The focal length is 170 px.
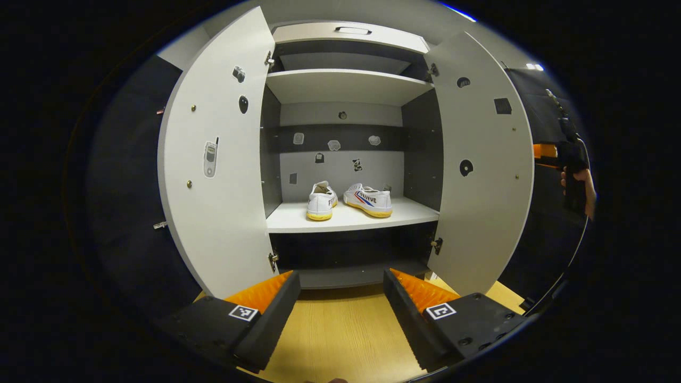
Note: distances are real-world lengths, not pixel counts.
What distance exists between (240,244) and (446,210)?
1.530 ft

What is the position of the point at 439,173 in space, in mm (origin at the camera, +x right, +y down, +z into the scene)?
(278, -65, 416)

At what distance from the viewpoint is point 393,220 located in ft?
1.318

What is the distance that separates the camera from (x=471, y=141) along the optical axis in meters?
0.268

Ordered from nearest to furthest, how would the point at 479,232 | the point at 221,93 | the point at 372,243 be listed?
1. the point at 221,93
2. the point at 479,232
3. the point at 372,243

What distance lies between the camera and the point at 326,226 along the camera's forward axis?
0.385m

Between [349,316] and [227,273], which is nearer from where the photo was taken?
[227,273]

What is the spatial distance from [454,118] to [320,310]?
0.718 meters

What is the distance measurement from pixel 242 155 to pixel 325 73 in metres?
0.335

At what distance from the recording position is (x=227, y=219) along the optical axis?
209 millimetres

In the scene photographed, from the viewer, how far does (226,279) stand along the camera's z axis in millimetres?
173

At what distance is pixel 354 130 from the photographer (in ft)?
1.956

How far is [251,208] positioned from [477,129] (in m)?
0.498

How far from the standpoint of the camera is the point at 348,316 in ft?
1.257

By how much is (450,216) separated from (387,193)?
0.181 m

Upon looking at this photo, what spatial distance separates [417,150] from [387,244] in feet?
1.334

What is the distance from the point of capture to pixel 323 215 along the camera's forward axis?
0.419 meters

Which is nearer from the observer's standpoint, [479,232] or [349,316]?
[479,232]

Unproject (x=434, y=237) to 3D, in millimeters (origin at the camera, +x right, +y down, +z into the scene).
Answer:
(274, 143, 425)

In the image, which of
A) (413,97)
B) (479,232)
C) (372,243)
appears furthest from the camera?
(372,243)

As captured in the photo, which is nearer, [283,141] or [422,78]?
[422,78]

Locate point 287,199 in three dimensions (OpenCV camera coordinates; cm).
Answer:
(-20.0, 2.2, 62.4)

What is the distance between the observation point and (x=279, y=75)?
33.3cm
